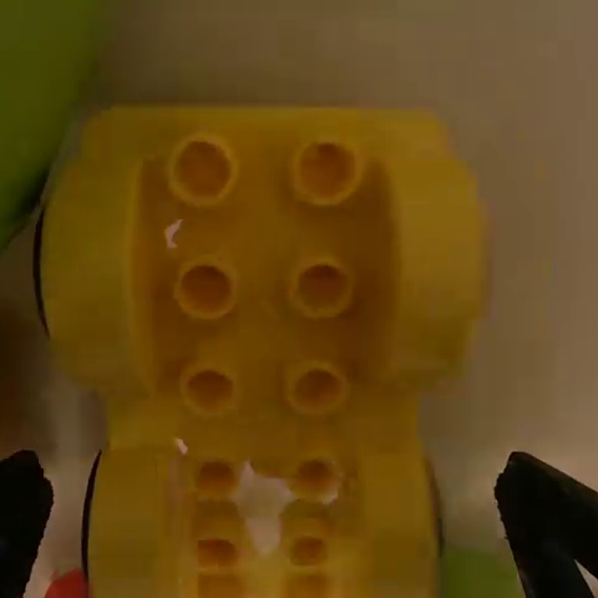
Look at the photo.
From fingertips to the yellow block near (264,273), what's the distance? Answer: about 45 mm
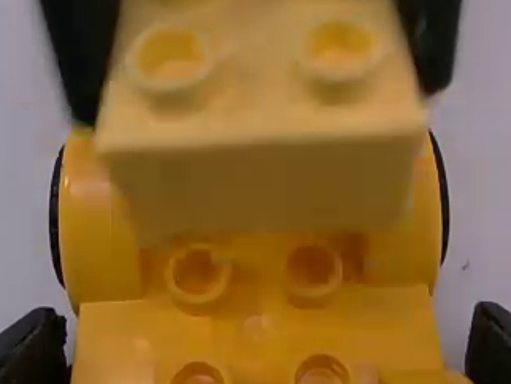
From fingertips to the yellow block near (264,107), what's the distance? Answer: about 47 mm
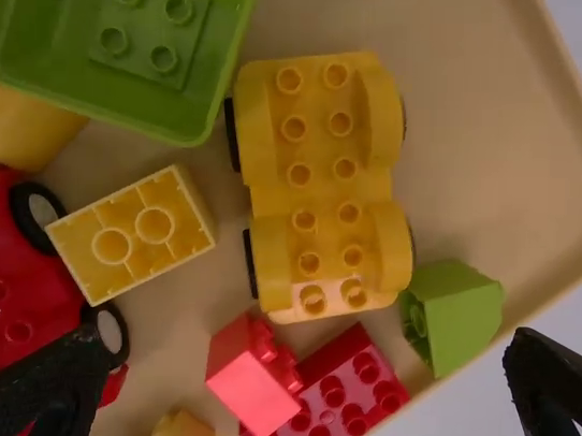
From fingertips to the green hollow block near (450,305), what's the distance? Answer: about 82 mm
